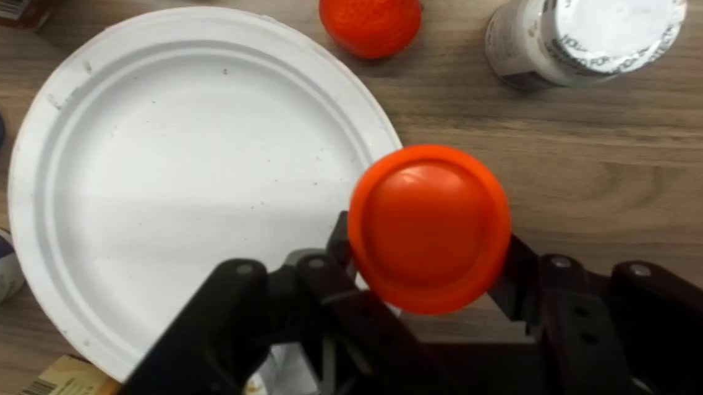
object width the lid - 2.1 in
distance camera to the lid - 5.8 in
